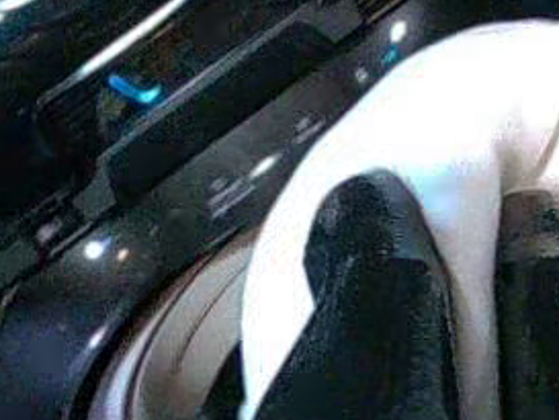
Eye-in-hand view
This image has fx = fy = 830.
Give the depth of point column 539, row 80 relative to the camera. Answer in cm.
Roughly 10.4 centimeters.

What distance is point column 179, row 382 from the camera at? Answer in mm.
Roughly 694 millimeters.

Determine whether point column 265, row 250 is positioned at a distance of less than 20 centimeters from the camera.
Yes.

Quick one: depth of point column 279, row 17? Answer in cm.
Roughly 63.3 centimeters.

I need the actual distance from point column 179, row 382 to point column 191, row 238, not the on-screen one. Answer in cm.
Roughly 11.6 centimeters.

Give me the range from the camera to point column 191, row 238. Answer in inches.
Roughly 27.9 inches.

